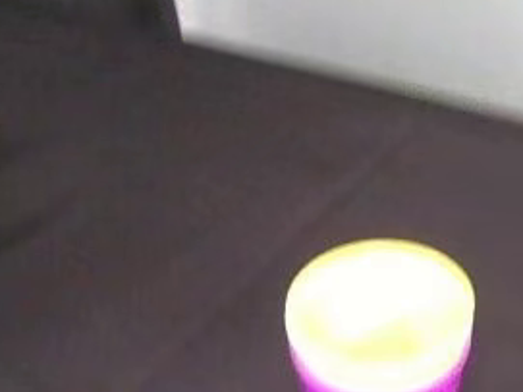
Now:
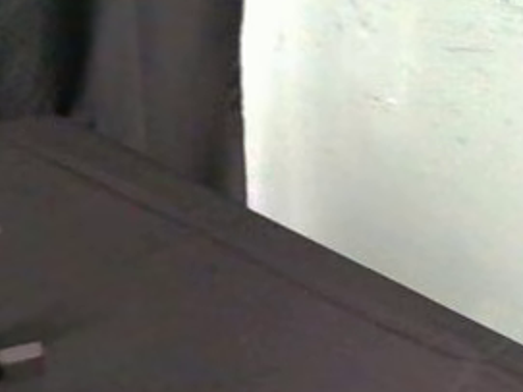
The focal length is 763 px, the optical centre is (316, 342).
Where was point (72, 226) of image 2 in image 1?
[13, 72]
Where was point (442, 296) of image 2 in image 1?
hidden
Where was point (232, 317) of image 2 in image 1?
[178, 118]
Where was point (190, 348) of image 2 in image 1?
[141, 147]
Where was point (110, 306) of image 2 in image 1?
[61, 127]
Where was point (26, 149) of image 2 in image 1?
out of view
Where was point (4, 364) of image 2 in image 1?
out of view
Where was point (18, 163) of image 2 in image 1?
out of view
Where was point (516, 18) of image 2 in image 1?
out of view
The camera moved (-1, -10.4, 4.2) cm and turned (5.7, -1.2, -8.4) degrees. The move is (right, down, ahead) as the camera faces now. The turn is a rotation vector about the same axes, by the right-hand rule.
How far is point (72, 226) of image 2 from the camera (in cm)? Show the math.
Same point in image 1: (13, 72)
Lens distortion: small
Without the rotation = (13, 72) rotated by (-5.7, 1.2, 8.4) degrees = (76, 118)
Disparity in y = 118 − 226 = -108 px
Pixels from centre = 118 − 342 = -224 px
Depth = (focal length × move down − pixels from centre × move ahead) / disparity = (763 × (-10.4) − (-224) × 4.2) / (-108) = (-7935.2 − (-940.8)) / (-108) = -6994.4 / (-108) = 64.8 cm
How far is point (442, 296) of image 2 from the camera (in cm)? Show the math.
Same point in image 1: hidden, so can't triangulate
Depth ≈ 92.0 cm
